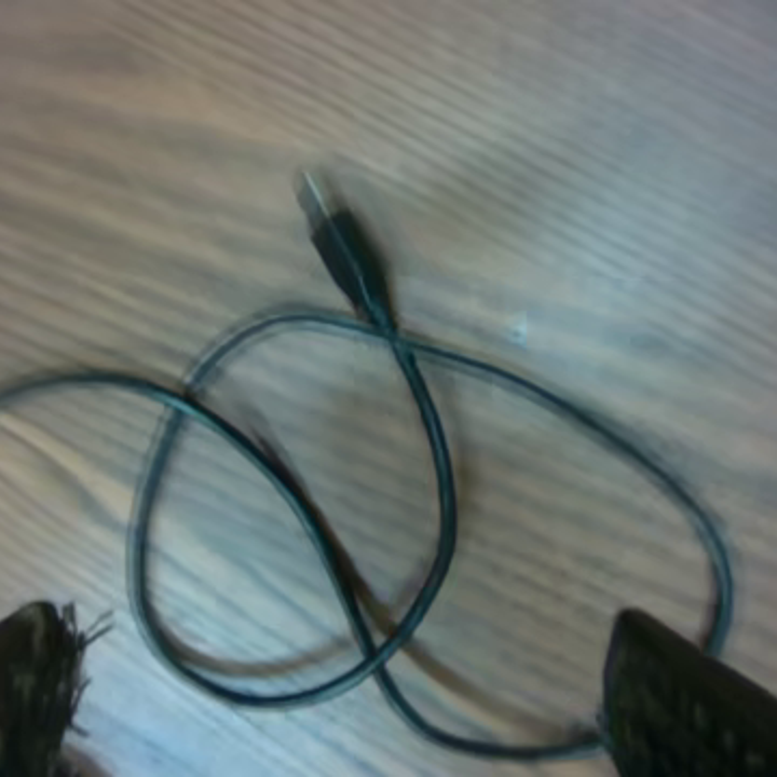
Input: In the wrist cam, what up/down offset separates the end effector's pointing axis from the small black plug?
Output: Up by 2.4 cm
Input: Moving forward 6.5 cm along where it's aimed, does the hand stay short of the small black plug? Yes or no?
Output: Yes
